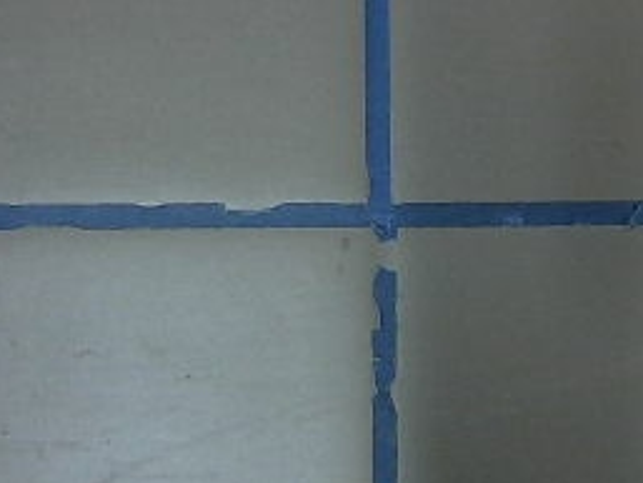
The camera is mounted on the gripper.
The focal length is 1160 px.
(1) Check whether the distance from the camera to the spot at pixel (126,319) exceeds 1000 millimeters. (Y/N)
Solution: N
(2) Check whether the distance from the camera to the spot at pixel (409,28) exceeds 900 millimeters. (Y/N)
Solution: N
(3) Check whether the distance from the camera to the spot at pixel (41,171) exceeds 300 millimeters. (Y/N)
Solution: Y
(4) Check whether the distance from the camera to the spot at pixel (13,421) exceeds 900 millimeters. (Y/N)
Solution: N
